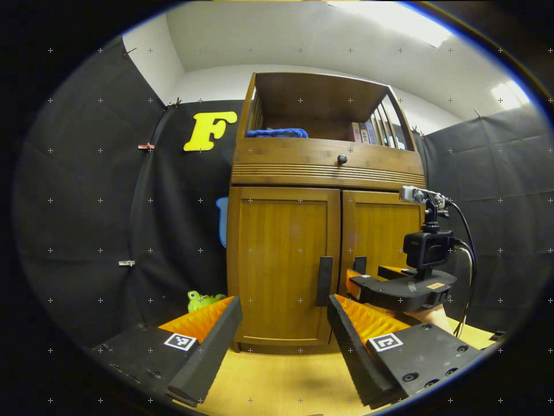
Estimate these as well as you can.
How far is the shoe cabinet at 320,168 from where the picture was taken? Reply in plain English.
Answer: Looks like 477mm.
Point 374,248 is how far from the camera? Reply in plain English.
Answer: The depth is 446mm.
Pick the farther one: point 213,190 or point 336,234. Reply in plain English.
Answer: That would be point 213,190.
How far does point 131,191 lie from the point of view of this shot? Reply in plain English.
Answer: Close to 799mm.
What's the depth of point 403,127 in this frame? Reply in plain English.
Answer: 532mm.
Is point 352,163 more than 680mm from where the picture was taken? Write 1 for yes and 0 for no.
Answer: 0
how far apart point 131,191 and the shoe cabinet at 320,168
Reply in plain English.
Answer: They're about 986mm apart.
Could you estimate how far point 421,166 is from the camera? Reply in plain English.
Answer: Roughly 452mm.
